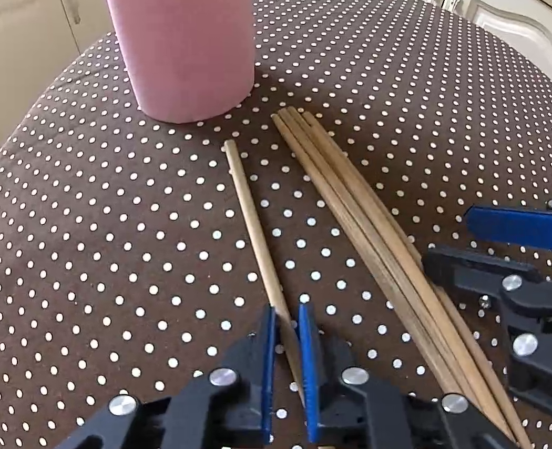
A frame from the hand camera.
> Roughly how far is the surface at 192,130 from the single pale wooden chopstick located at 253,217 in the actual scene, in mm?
69 mm.
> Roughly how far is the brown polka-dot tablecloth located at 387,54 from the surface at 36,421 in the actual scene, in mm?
327 mm.
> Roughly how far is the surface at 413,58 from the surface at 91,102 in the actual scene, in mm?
251 mm.
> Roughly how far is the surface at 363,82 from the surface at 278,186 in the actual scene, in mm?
108 mm.
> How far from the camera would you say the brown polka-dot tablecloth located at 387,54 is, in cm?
22.5 cm.
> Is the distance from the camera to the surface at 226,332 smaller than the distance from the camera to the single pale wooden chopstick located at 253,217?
Yes.
